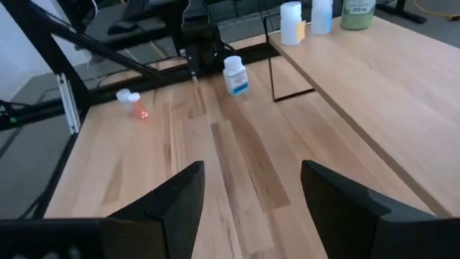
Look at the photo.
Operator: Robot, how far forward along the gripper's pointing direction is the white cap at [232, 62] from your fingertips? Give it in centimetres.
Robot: 44.6
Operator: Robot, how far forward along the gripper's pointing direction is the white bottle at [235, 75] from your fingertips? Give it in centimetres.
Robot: 44.4
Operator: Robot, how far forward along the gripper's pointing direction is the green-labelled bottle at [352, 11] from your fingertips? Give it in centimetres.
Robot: 32.2
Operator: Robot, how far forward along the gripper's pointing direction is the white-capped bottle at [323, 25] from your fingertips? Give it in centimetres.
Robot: 32.7
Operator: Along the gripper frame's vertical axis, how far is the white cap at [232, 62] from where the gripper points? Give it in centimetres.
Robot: up by 1.5
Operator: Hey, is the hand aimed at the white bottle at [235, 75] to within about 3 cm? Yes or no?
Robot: Yes
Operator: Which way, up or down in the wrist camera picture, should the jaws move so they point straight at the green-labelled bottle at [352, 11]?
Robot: up
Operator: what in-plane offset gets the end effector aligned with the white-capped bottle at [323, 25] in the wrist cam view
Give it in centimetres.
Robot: right by 13.8, up by 8.4
